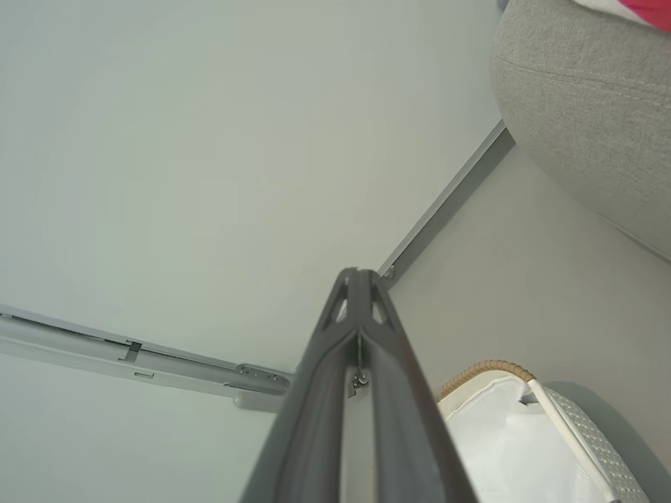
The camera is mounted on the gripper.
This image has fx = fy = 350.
Camera-to-surface at (228, 457) range, in centimeters? Reply in plain English.

In this image, the depth of the surface at (228, 457) is roughly 68.6 cm.

Estimate the true distance between the surface at (101, 216) and the surface at (97, 176). (in centimeters) Reply in plain English.

From the surface at (101, 216) to the surface at (97, 176) it is 7.9 cm.

Which lies at the greater depth: the surface at (89, 84) or the surface at (97, 176)? Reply in plain English.

In terms of distance to the camera, between the surface at (89, 84) and the surface at (97, 176) the larger belongs to the surface at (97, 176).

Estimate the distance from the camera to the surface at (101, 216). (in centimeters) Reply in plain English.

Along the camera's viewing axis, the surface at (101, 216) is 62.3 cm out.

State how much farther from the camera the surface at (503, 341) is than the surface at (634, 383). (in centimeters) Reply in plain English.

The surface at (503, 341) sits deeper in the scene than the surface at (634, 383), by 16.4 cm.

